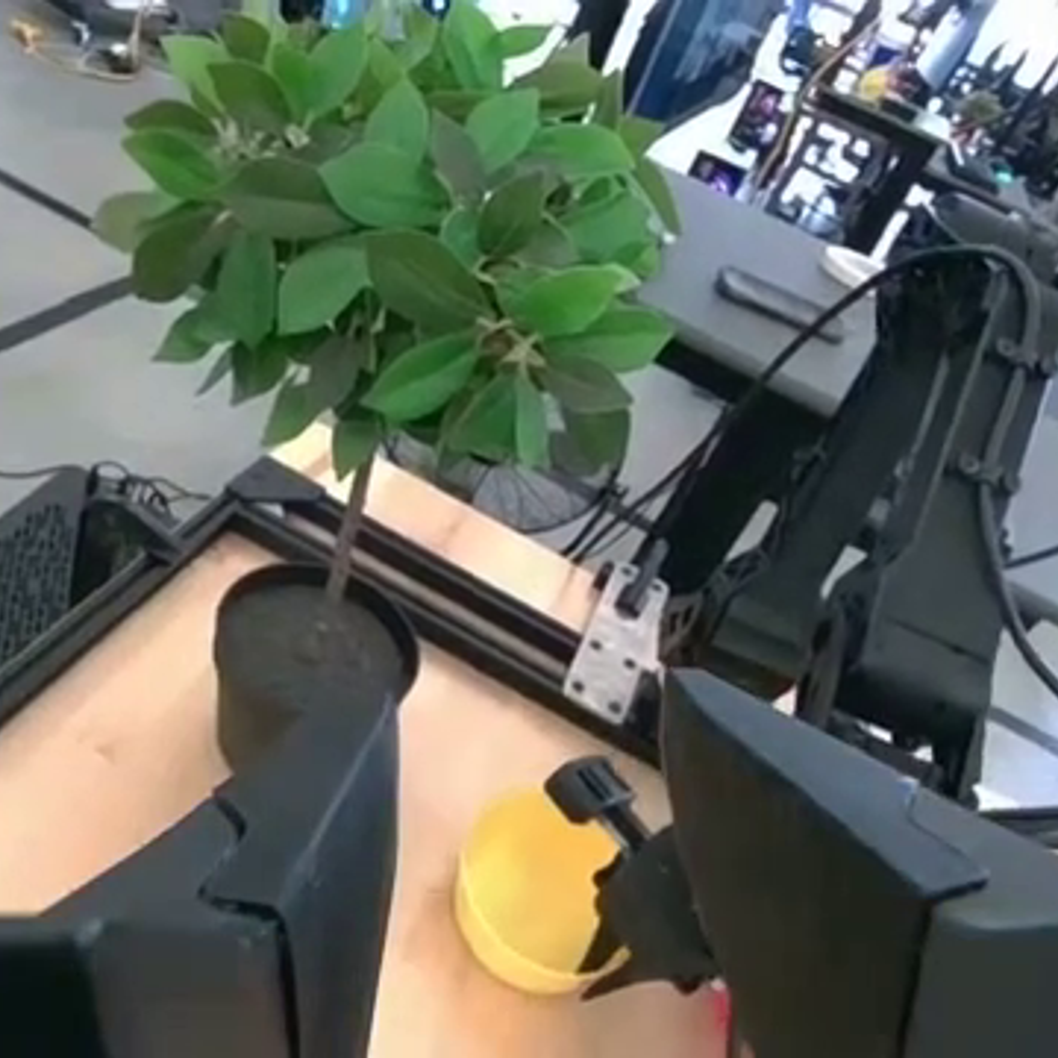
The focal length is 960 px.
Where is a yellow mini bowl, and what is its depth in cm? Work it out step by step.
Position in the image: (533, 856)
Edge pixels: (528, 791), (545, 993)
Apparent size = sqrt((545 - 528)^2 + (993 - 791)^2) = 203 px
Real size ≈ 11.2 cm
Depth = focal length * real size / apparent size = 960 * 11.2 / 203 = 53.0 cm
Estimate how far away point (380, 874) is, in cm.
9.0
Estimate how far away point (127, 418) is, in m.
2.183
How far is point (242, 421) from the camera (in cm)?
232.6
